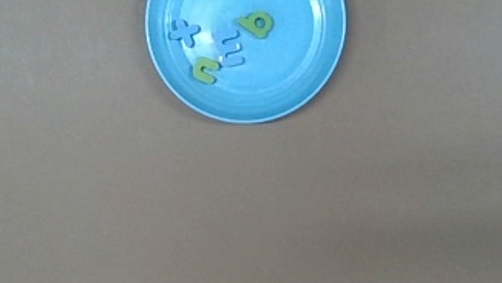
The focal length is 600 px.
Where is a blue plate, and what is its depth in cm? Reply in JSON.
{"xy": [244, 22], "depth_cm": 61.2}
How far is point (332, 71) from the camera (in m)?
0.624
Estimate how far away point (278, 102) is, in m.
0.611
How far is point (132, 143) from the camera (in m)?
0.634
